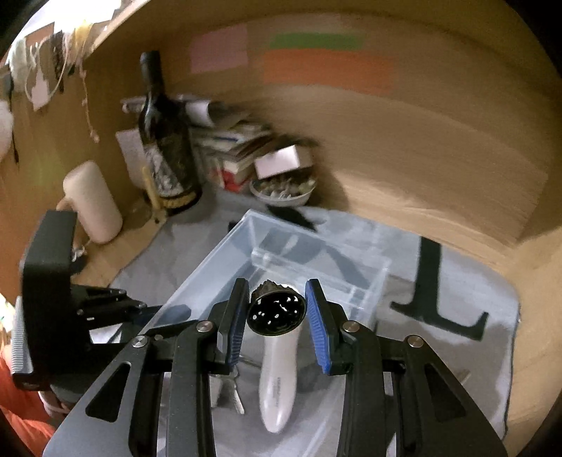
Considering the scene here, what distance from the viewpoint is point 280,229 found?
0.229m

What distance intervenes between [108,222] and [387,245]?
0.477 m

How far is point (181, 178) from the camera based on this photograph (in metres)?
0.289

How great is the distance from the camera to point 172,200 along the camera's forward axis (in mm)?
304

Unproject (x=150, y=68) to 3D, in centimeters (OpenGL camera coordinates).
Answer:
(-16.1, 21.2, -18.2)

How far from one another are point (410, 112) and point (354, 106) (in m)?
0.084

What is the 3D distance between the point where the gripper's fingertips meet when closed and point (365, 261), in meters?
0.110

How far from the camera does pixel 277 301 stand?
10.9cm

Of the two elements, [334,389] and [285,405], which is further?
[334,389]

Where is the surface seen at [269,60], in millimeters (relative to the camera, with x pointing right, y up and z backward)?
(-9, 281, -271)

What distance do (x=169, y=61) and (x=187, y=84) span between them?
0.090 meters

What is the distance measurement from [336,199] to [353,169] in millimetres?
69

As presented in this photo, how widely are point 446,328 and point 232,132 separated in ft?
1.327

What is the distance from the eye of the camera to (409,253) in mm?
276

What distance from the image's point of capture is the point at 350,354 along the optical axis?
0.207ft

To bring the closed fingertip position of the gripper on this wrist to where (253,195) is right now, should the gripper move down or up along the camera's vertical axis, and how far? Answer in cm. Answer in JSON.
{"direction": "up", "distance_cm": 9.6}

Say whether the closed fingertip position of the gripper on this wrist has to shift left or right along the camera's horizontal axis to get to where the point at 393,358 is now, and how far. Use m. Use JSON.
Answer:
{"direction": "right", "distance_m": 0.039}

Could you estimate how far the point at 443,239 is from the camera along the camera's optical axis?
30.6 centimetres

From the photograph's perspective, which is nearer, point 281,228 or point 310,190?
point 281,228

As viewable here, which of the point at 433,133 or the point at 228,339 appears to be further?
the point at 433,133

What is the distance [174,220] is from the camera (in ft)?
1.032

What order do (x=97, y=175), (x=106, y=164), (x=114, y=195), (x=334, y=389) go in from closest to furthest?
(x=334, y=389) < (x=97, y=175) < (x=106, y=164) < (x=114, y=195)

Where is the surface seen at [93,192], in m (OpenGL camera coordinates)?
(-0.310, 0.069, -0.267)

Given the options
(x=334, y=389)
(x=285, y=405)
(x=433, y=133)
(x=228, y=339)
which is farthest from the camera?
(x=433, y=133)

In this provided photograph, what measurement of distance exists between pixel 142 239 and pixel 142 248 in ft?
0.082

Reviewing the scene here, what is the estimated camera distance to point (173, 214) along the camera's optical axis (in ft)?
1.045

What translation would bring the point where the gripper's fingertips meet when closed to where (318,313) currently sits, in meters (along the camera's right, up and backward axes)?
(0.017, 0.002, 0.041)
